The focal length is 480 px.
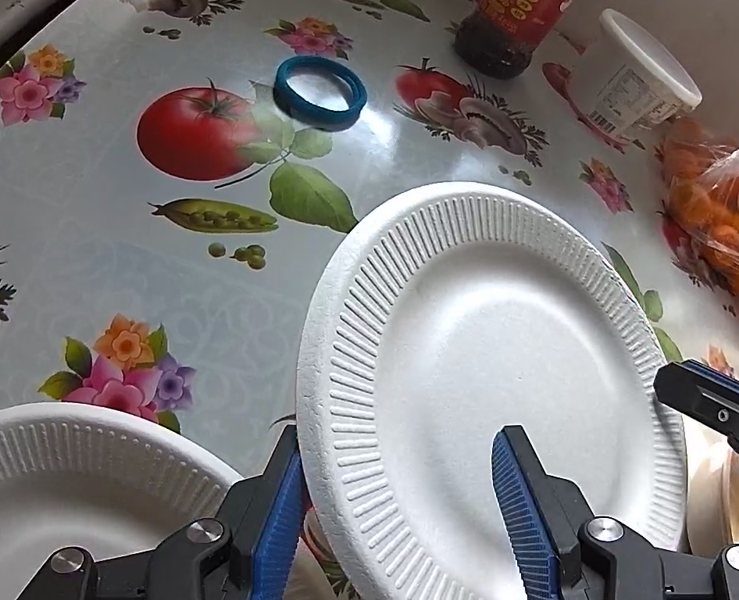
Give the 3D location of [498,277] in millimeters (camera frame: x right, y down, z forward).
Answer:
(46, -8, 169)

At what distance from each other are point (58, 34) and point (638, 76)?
1.363 ft

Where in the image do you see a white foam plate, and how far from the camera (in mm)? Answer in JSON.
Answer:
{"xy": [481, 418], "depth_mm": 146}

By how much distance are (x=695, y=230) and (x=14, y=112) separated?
500 millimetres

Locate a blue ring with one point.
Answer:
[319, 91]

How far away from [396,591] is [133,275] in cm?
15.6

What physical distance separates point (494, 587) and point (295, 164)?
0.207 m

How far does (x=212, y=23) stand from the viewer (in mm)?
270

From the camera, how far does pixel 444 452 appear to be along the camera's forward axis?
134mm

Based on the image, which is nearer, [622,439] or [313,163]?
[622,439]

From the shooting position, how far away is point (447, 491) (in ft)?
0.421

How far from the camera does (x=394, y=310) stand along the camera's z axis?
13.8 cm

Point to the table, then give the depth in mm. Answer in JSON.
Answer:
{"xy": [106, 293], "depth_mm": 176}

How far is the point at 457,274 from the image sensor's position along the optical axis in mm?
158

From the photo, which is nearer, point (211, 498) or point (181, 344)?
point (211, 498)

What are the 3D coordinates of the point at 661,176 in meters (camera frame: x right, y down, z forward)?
(0.286, -0.126, 0.401)

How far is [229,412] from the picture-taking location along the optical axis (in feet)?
0.572

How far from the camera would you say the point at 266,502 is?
8.9cm

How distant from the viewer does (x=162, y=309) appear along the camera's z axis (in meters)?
0.182

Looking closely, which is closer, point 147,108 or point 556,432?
point 556,432
